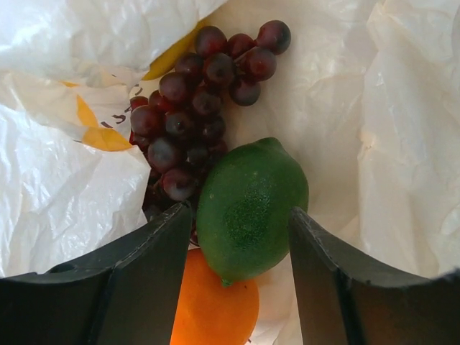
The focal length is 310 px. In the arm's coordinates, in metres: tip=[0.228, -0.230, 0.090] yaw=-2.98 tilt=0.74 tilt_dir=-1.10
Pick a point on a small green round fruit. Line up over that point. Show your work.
Small green round fruit: at (251, 205)
Where the gripper would land: (251, 199)
Gap right in the picture ≈ -0.001 m
Gap up in the picture ≈ -0.004 m
Picture right, in the arm's axes = (cos(yaw), sin(yaw)) = (cos(-2.98), sin(-2.98)) = (-0.987, -0.161)
Picture up, in the arm's axes = (-sin(yaw), cos(yaw)) = (0.161, -0.987)
Move = gap right * picture right + gap up * picture up = -0.001 * (-0.987, -0.161) + (-0.004) * (0.161, -0.987) = (0.000, 0.004) m
New position = tip + move = (0.228, -0.230) + (0.000, 0.004) = (0.228, -0.226) m
Length of the move = sqrt(0.000^2 + 0.004^2) = 0.004 m
Lined up to begin with (within 0.02 m)? 0.004 < 0.02, so yes
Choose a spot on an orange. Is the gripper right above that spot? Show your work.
Orange: at (215, 309)
Where the gripper would land: (251, 199)
Gap right in the picture ≈ -0.023 m
Gap up in the picture ≈ -0.071 m
Picture right, in the arm's axes = (cos(yaw), sin(yaw)) = (cos(-2.98), sin(-2.98)) = (-0.987, -0.161)
Picture up, in the arm's axes = (-sin(yaw), cos(yaw)) = (0.161, -0.987)
Move = gap right * picture right + gap up * picture up = -0.023 * (-0.987, -0.161) + (-0.071) * (0.161, -0.987) = (0.011, 0.074) m
New position = tip + move = (0.228, -0.230) + (0.011, 0.074) = (0.239, -0.156) m
Length of the move = sqrt(0.011^2 + 0.074^2) = 0.075 m
Lined up (within 0.02 m)? 0.075 >= 0.02, so no
